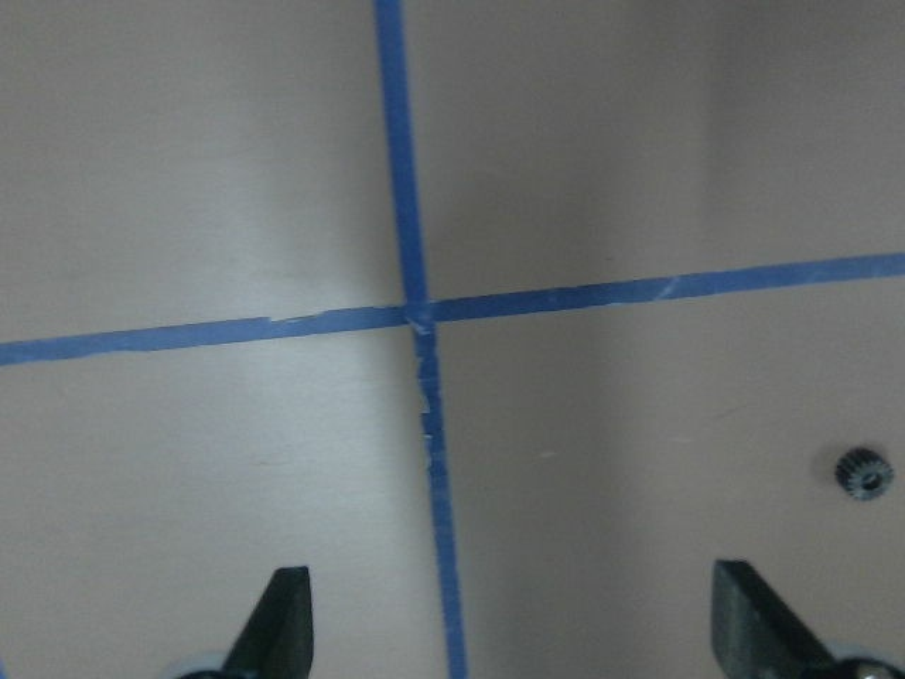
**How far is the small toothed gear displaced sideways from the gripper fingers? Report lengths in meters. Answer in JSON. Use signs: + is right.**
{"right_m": 0.175}

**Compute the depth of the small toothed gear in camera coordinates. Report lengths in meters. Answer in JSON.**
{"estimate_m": 0.301}

